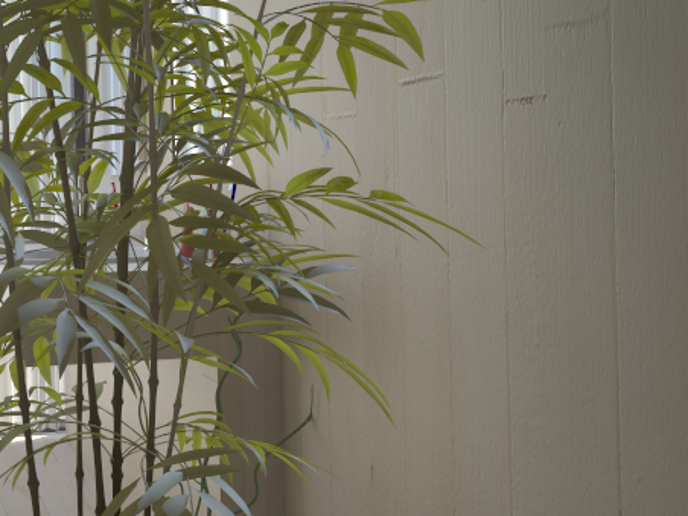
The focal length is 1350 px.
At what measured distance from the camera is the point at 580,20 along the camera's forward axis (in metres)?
1.54

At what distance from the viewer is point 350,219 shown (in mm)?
2292

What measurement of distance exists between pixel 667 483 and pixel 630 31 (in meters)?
0.47

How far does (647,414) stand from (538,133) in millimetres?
380

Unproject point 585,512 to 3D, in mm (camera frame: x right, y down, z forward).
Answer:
(273, 288, 1581)

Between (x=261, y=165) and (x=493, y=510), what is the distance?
3.89 ft

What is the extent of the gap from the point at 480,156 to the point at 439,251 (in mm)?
196

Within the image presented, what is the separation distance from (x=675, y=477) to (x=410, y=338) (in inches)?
27.8

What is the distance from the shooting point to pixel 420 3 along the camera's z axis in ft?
6.45

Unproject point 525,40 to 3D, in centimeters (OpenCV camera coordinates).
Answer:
(22, -27, 166)

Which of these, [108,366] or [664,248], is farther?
[108,366]

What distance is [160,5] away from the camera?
1429mm

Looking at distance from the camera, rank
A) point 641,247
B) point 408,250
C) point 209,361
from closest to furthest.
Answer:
point 209,361 < point 641,247 < point 408,250

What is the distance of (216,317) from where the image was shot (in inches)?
105

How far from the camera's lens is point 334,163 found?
2363mm

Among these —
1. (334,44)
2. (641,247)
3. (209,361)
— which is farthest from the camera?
(334,44)

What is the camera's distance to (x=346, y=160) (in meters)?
2.30

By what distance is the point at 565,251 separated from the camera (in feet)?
5.23

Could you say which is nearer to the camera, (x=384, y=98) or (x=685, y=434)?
(x=685, y=434)

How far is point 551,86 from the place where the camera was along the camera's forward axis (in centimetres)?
161

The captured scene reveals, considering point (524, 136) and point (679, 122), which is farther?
point (524, 136)

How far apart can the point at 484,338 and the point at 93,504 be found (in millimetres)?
2438

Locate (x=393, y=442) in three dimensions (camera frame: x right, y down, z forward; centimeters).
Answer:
(8, 29, 215)
